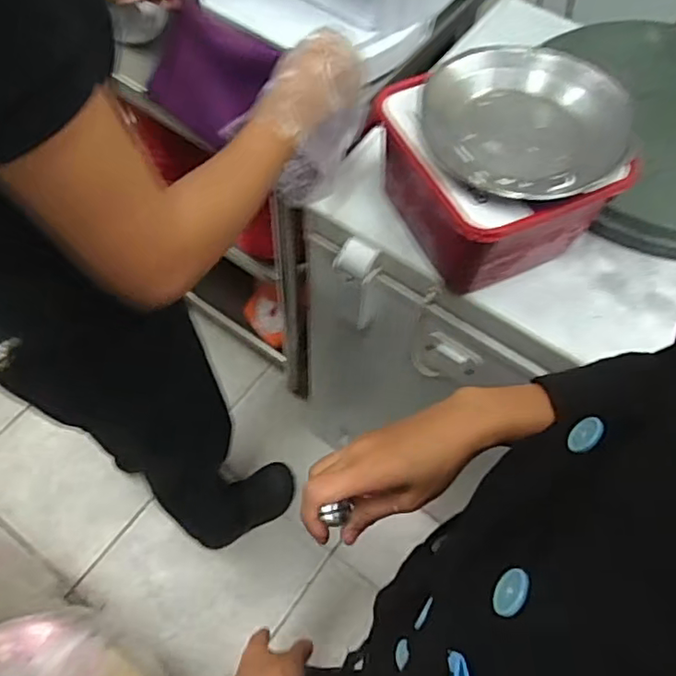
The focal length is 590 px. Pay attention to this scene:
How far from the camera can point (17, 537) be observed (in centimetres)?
127.7

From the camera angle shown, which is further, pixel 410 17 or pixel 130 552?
pixel 130 552

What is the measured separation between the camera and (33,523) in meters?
1.30

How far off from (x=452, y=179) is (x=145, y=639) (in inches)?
44.12

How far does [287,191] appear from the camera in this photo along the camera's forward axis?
22.99 inches

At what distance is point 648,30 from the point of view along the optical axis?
2.697 feet

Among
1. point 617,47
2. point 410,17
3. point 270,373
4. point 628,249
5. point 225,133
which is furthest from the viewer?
point 270,373

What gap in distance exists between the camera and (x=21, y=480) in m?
1.33

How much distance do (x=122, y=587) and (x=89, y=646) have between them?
0.48 m

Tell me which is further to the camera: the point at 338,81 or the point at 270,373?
the point at 270,373

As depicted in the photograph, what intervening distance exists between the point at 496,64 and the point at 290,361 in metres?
0.85

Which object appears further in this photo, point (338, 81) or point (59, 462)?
point (59, 462)

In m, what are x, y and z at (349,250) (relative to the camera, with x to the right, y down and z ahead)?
(0.014, -0.105, 0.709)

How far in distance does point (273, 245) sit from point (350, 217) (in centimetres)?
37.1

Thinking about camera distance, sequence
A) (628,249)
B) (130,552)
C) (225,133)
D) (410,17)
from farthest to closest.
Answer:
1. (130,552)
2. (410,17)
3. (628,249)
4. (225,133)

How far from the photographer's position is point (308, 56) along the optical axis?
0.56 m

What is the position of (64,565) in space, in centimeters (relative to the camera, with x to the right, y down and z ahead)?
(-58.8, 48.9, 124.6)

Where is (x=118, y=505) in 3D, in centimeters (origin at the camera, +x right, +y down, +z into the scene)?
(-50.7, 38.7, 134.6)

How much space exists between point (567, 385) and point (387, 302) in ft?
1.04

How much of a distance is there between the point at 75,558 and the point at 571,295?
115.0 cm

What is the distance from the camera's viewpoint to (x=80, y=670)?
0.74m

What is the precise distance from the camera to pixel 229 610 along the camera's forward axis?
4.072 ft

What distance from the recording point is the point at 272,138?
510 millimetres
